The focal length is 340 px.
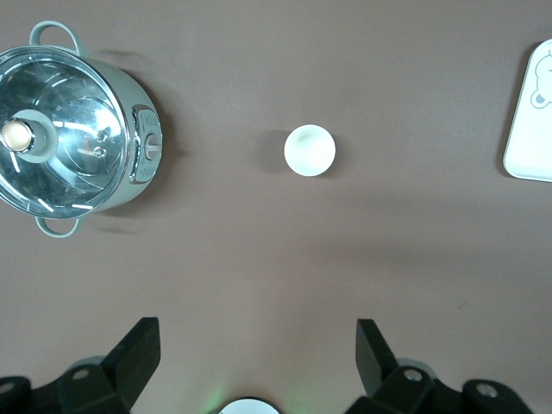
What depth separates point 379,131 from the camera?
22.52 inches

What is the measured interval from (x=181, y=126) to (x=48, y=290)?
17.04 inches

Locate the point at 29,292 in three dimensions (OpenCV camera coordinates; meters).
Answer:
(-0.504, 0.166, 0.671)

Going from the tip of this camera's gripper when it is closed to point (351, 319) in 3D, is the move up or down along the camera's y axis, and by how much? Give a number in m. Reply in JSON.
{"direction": "down", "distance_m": 0.147}

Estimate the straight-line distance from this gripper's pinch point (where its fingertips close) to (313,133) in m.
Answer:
0.392

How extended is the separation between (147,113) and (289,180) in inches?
10.03

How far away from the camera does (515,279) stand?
23.97 inches

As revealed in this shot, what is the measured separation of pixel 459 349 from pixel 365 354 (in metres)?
0.633

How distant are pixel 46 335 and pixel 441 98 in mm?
887

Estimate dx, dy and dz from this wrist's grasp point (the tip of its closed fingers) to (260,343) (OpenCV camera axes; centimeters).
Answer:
(-2.7, 20.3, 50.0)

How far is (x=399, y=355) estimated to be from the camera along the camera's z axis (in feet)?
2.138

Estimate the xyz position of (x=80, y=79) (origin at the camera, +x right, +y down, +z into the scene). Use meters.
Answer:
(-0.295, -0.195, 0.493)

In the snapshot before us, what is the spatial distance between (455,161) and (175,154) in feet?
1.616

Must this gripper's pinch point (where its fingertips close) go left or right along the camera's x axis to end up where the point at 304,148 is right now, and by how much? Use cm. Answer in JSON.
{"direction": "right", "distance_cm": 4.9}

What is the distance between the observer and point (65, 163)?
54.3 cm

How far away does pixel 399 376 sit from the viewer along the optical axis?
0.352 feet

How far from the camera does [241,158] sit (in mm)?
594

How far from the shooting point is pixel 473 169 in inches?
22.67

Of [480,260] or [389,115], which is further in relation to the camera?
[480,260]

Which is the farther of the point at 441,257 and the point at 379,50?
the point at 441,257

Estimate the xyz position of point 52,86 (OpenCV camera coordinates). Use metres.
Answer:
(-0.344, -0.188, 0.502)

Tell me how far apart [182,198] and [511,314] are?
0.652 m

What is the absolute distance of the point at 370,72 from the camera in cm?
55.4

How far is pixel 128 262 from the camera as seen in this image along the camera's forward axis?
2.120ft

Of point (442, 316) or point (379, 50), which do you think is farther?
point (442, 316)
